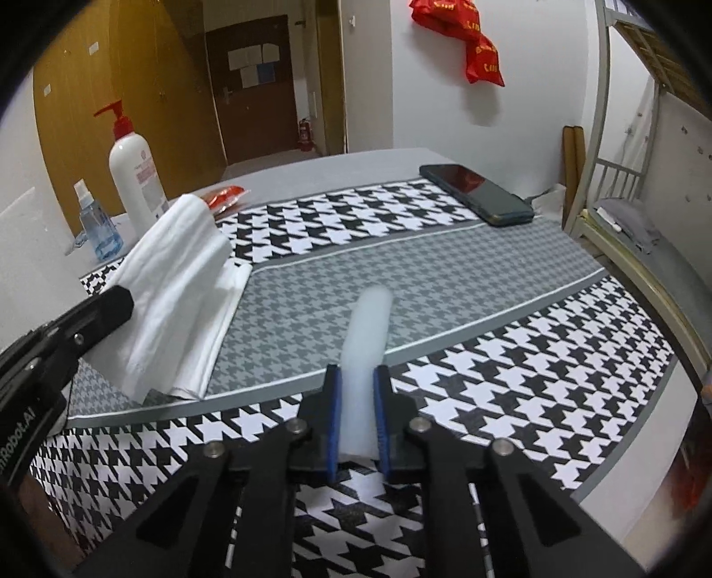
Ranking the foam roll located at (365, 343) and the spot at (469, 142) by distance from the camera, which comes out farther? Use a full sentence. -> Of the foam roll located at (365, 343) and the spot at (469, 142), the camera is farther from the spot at (469, 142).
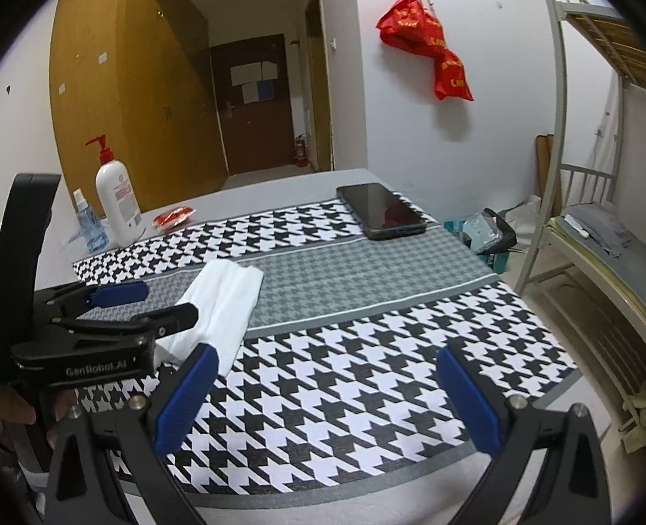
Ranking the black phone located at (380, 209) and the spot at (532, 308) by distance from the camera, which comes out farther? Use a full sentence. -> Of the black phone located at (380, 209) and the spot at (532, 308), the camera is farther from the spot at (532, 308).
